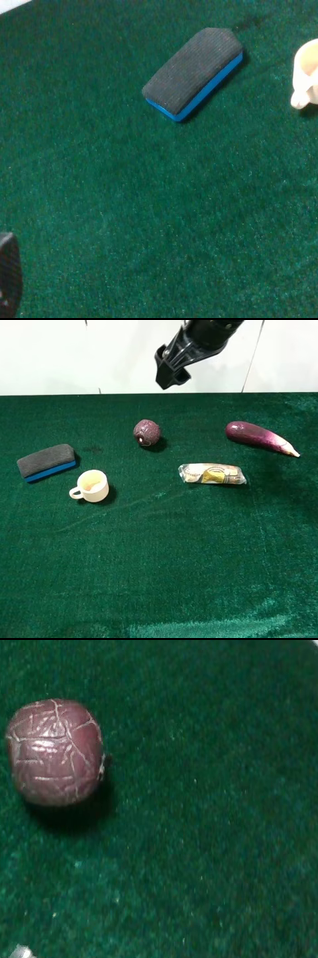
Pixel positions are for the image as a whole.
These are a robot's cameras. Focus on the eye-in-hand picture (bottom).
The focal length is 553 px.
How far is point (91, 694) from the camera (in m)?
0.354
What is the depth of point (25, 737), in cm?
28.3
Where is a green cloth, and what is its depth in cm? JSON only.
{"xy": [244, 806], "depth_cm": 35.6}
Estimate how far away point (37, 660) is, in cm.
35.2
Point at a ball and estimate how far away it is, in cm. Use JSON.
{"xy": [54, 753], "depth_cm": 28.0}
